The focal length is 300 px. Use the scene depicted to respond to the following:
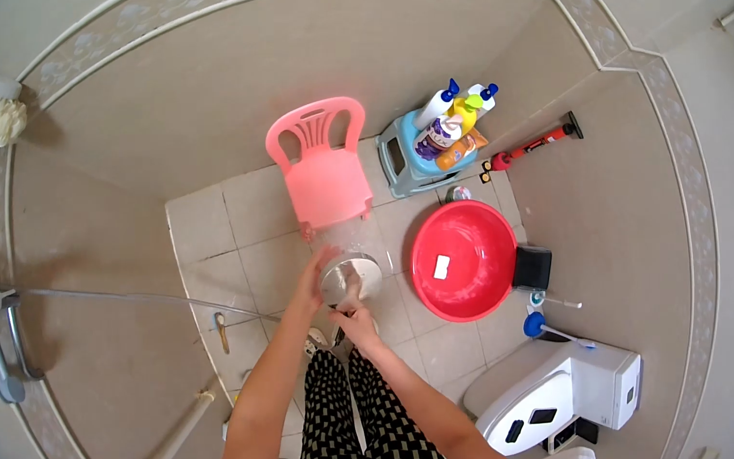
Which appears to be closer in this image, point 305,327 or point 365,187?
point 305,327

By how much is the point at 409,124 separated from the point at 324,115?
359 mm

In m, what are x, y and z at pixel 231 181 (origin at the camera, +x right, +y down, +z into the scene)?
(-0.616, -0.212, 1.249)

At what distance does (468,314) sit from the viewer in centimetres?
131.8

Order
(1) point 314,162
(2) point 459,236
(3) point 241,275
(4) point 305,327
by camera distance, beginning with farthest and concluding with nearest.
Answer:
(2) point 459,236 > (3) point 241,275 > (1) point 314,162 > (4) point 305,327

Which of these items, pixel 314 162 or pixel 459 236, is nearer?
pixel 314 162

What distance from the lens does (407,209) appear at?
1.39 meters

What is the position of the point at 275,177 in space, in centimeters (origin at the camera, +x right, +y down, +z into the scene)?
(-41.2, -23.2, 129.0)

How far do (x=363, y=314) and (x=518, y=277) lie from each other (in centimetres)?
104.4

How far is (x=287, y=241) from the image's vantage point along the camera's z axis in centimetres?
130.6

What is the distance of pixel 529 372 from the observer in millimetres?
1126

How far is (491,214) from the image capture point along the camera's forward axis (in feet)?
4.19

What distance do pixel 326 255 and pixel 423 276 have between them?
83.5cm

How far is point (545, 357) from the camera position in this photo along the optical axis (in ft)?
3.69

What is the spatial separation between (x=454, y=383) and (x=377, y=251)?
78.5 centimetres

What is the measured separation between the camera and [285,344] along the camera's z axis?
0.43 m

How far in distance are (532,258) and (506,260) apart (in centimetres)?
13.6

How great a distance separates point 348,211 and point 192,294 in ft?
2.69

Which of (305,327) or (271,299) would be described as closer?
(305,327)

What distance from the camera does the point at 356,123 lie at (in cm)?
87.6

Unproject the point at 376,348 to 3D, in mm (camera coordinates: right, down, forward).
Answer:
(15, 201, 477)

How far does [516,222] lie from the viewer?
141.9cm

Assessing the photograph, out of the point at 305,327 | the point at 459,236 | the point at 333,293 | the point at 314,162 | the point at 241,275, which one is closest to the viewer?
the point at 305,327
